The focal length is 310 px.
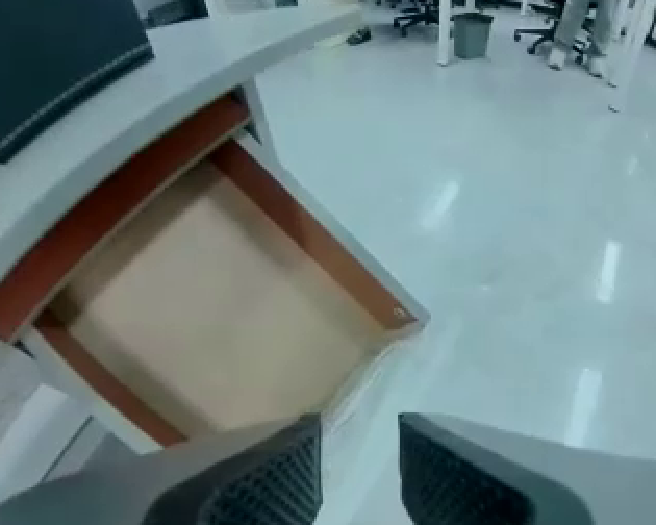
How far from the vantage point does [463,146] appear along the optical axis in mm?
1263

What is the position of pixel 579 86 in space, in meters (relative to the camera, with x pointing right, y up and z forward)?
(1.591, 1.140, 1.470)

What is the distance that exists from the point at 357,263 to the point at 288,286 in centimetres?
6.4

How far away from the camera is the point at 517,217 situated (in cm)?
96.3

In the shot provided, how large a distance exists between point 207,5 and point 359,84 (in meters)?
2.37

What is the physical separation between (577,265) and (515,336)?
34.2 cm

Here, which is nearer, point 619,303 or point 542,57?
point 619,303

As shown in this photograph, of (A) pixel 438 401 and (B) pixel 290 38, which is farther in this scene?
(A) pixel 438 401

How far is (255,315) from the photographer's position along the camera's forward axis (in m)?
0.25

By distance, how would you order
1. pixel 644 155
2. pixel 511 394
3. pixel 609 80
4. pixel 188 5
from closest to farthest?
pixel 511 394 → pixel 644 155 → pixel 609 80 → pixel 188 5

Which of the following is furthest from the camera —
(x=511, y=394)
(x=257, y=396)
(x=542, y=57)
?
(x=542, y=57)

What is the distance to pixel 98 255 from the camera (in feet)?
0.69

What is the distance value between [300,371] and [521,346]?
0.71 m

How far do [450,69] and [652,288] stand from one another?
1.83m

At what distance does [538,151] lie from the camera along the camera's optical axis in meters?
1.15

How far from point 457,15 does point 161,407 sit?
2658 mm

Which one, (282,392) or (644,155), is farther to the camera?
(644,155)

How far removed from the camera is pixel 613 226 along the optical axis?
84.2 cm

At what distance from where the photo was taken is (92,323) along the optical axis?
0.20 m

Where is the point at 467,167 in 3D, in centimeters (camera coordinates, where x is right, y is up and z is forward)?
(56.7, 39.1, 117.3)

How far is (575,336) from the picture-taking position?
0.68 metres

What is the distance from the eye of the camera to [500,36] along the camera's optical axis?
2.21 meters

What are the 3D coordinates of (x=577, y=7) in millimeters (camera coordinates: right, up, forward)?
(1657, 1760, 1366)
